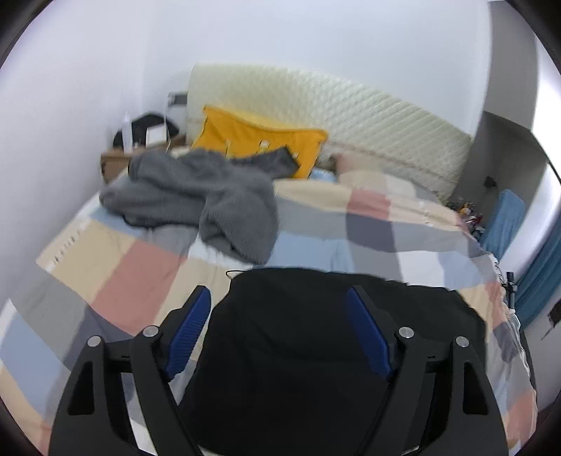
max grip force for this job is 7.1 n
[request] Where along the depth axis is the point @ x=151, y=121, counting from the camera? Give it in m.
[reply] I'd say 1.079 meters.
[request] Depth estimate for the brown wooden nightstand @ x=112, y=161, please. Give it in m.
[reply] The depth is 0.909 meters.
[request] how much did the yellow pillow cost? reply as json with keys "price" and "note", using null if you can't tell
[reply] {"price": null, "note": "can't tell the price from a photo"}
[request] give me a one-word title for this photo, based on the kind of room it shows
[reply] bedroom
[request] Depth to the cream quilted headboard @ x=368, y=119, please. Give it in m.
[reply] It's 0.951 meters away.
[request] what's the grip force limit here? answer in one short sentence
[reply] the grip force limit is 7.1 n.
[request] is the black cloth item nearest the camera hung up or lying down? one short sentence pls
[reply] it's lying spread out on the bed.
